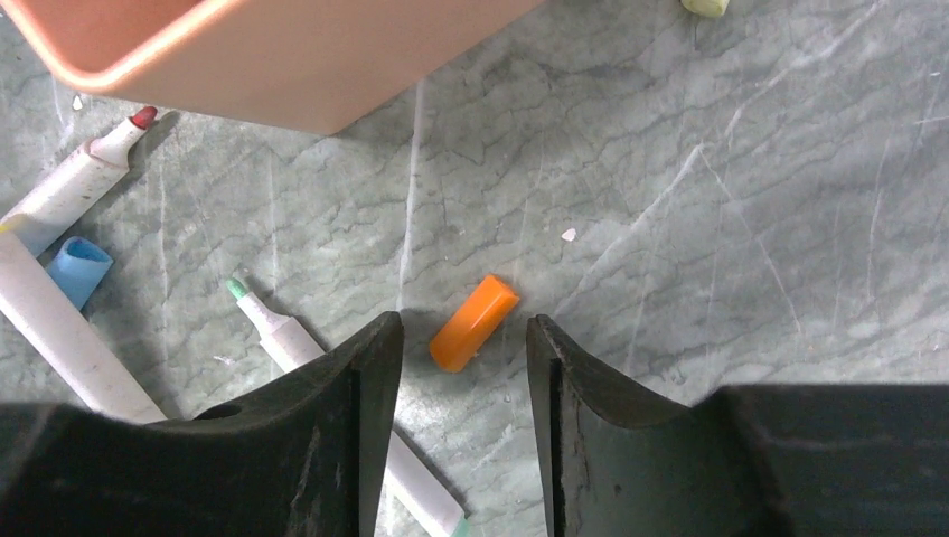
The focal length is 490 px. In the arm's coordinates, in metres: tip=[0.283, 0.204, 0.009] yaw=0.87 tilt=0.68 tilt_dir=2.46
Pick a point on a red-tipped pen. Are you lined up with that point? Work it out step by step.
Red-tipped pen: pixel (143, 118)
Going straight down, the gripper lands at: (464, 327)
Error right in the picture ≈ -0.089 m
Error up in the picture ≈ 0.062 m
Picture right, in the arm's axes = (cos(yaw), sin(yaw)) = (cos(0.87), sin(0.87)) = (0.645, 0.764)
Picture up, in the arm's axes = (-sin(yaw), cos(yaw)) = (-0.764, 0.645)
Move = error right × picture right + error up × picture up = -0.089 × (0.645, 0.764) + 0.062 × (-0.764, 0.645) = (-0.105, -0.028) m
Goal = tip + move = (0.283, 0.204) + (-0.105, -0.028) = (0.178, 0.176) m
Distance to move = √((-0.105)² + (-0.028)²) = 0.109 m
Lined up (within 0.02 m)? 0.109 ≥ 0.02, so no
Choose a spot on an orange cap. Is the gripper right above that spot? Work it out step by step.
Orange cap: pixel (489, 304)
Going straight down, the gripper lands at: (464, 327)
Error right in the picture ≈ 0.008 m
Error up in the picture ≈ 0.008 m
Picture right, in the arm's axes = (cos(yaw), sin(yaw)) = (cos(0.87), sin(0.87)) = (0.645, 0.764)
Picture up, in the arm's axes = (-sin(yaw), cos(yaw)) = (-0.764, 0.645)
Move = error right × picture right + error up × picture up = 0.008 × (0.645, 0.764) + 0.008 × (-0.764, 0.645) = (-0.001, 0.011) m
Goal = tip + move = (0.283, 0.204) + (-0.001, 0.011) = (0.282, 0.215) m
Distance to move = √((-0.001)² + 0.011²) = 0.011 m
Lined up (within 0.02 m)? 0.011 < 0.02, so yes
